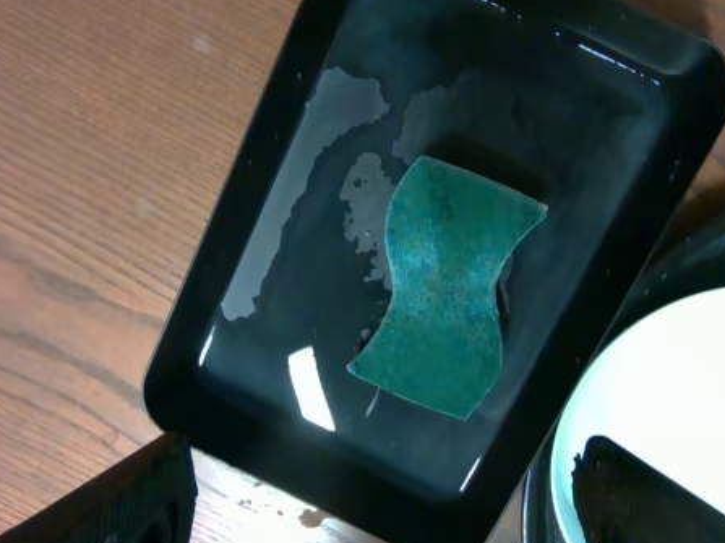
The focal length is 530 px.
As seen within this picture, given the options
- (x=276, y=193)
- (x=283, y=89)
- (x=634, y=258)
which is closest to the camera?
(x=634, y=258)

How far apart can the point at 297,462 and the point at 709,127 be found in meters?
0.259

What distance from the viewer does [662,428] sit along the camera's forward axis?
0.884 feet

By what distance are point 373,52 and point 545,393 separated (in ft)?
0.637

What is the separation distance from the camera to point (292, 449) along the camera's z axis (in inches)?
11.44

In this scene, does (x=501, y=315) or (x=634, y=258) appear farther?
(x=501, y=315)

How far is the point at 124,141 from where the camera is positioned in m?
0.288

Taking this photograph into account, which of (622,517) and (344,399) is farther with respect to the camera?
(344,399)

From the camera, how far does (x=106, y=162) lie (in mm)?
291

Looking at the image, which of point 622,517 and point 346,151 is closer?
point 622,517

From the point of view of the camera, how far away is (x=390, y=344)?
0.257m

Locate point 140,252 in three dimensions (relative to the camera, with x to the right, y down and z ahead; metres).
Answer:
(-0.122, -0.011, 0.295)

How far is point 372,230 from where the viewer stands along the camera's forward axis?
27.8cm

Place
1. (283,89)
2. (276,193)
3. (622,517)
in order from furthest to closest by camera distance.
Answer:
1. (276,193)
2. (283,89)
3. (622,517)

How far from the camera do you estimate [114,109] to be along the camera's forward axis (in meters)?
0.287

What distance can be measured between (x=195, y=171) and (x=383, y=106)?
106 mm

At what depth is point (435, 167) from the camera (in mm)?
241

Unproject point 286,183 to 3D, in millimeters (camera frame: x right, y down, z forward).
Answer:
(-40, -46, 280)

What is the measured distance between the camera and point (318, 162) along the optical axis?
277mm

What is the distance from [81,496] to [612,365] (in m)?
0.252

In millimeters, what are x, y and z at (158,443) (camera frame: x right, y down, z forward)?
(-34, 29, 89)

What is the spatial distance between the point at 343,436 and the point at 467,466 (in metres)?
0.071

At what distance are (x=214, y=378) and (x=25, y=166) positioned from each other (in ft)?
0.514
